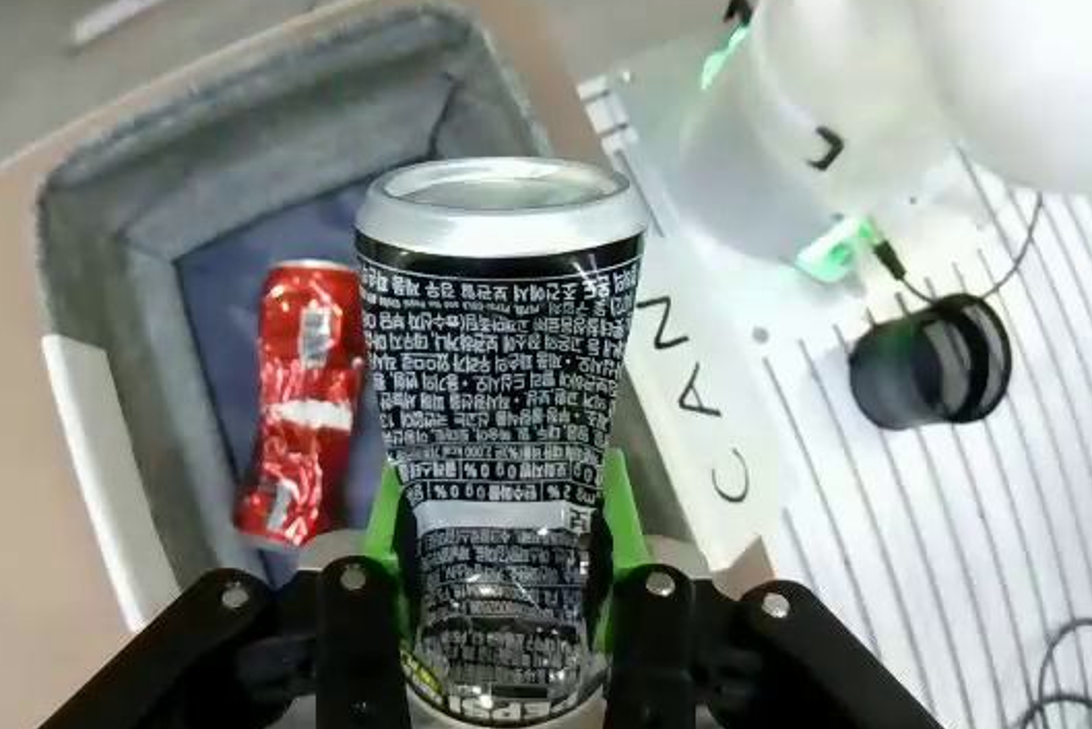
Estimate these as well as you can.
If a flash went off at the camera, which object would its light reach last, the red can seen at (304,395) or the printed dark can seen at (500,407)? The red can.
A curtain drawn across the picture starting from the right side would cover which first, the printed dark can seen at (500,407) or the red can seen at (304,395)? The printed dark can.
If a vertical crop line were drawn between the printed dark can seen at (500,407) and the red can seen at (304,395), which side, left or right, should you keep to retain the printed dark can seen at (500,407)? Right.
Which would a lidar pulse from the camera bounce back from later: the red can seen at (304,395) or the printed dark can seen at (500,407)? The red can.
